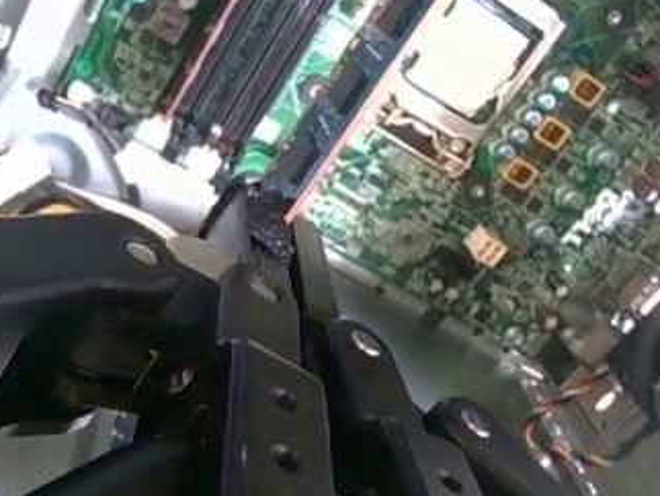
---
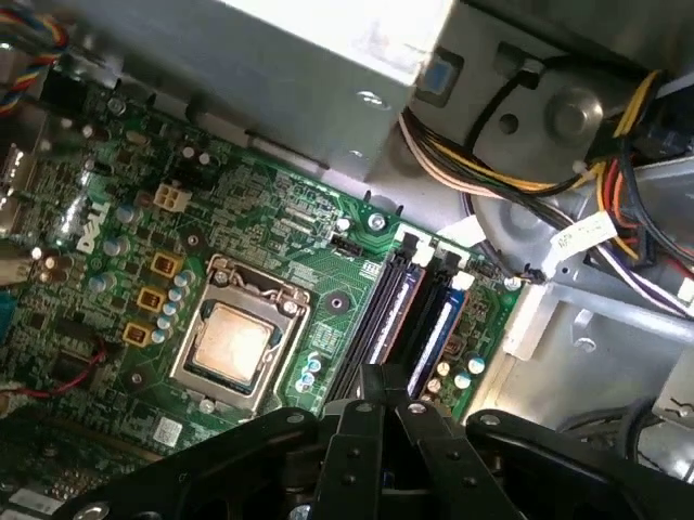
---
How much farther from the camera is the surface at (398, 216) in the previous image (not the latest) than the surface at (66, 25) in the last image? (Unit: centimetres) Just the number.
19.1

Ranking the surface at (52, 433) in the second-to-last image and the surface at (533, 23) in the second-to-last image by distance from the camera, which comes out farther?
surface at (533, 23) in the second-to-last image

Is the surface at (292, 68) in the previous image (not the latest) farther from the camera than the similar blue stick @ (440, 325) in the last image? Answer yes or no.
Yes

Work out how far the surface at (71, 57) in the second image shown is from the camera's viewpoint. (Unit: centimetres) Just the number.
18.4

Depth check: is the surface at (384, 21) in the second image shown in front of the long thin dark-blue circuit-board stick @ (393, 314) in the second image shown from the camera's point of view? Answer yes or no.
Yes

